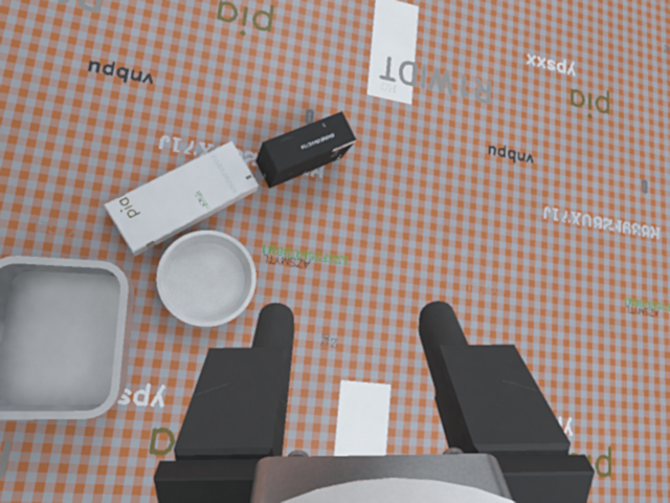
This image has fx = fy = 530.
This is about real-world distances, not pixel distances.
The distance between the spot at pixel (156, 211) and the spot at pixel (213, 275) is 52 mm.
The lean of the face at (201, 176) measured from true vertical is 90 deg.
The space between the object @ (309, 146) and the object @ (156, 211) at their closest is 8 mm.
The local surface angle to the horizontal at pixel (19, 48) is 0 deg.
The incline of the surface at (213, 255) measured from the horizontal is 0 deg.
